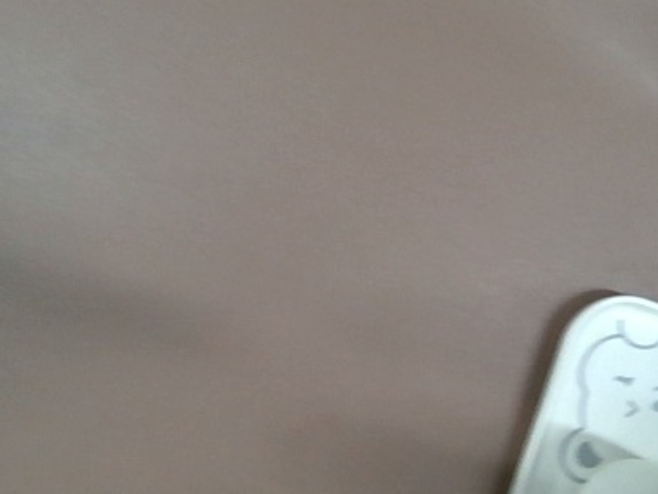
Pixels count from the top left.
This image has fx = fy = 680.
1. I'd like to know the distance between the surface at (185, 216) and the surface at (352, 473).
156 mm
2. i need the depth for the surface at (234, 11)
335 mm
3. How far is the surface at (550, 190) from me, looking through this camera?
345 mm
4. Find the distance between the surface at (352, 473) and the camera.
343 mm
